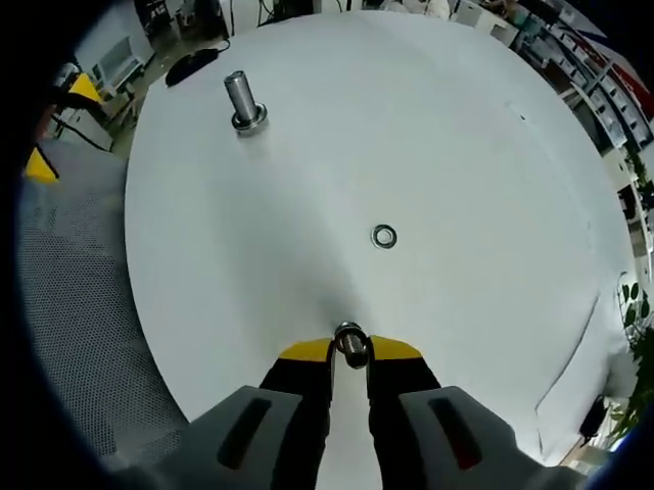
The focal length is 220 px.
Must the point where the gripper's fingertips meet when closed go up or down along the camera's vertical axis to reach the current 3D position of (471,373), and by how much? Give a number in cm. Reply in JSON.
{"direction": "down", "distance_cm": 5.7}

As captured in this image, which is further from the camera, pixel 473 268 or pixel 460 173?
pixel 460 173

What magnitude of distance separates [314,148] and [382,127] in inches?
2.86

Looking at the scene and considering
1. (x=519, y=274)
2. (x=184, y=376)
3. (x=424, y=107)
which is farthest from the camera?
(x=424, y=107)

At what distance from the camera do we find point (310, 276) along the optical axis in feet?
0.503

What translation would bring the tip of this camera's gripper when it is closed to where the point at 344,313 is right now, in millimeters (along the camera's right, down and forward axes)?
(-9, -6, 20)

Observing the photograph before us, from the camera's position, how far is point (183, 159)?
176 mm

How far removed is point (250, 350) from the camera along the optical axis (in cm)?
13.8

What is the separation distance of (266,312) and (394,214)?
12.4 centimetres

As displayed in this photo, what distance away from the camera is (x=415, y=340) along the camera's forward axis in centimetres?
14.5

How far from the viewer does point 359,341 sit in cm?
12.6

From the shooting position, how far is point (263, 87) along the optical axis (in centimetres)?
20.4

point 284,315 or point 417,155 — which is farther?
point 417,155

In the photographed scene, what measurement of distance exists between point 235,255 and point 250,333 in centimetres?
6.1

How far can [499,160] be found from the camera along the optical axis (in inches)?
7.53

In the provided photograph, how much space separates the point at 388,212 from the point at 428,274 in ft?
0.189

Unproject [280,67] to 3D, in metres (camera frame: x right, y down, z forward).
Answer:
(-0.085, -0.244, 0.217)

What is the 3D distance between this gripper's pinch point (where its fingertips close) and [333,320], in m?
0.026

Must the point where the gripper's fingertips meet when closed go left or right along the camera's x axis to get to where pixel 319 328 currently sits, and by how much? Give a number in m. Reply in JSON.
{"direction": "left", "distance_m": 0.027}

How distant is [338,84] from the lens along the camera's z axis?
0.678 ft

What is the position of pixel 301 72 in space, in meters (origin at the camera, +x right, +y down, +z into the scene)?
(-0.052, -0.222, 0.213)

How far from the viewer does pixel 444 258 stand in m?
0.160

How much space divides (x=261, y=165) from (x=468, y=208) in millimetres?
191

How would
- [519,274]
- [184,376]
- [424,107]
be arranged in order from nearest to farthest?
[184,376], [519,274], [424,107]

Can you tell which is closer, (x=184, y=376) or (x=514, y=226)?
(x=184, y=376)

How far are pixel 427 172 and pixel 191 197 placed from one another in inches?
8.73

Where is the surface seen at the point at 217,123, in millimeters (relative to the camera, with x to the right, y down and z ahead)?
(-143, -138, 188)
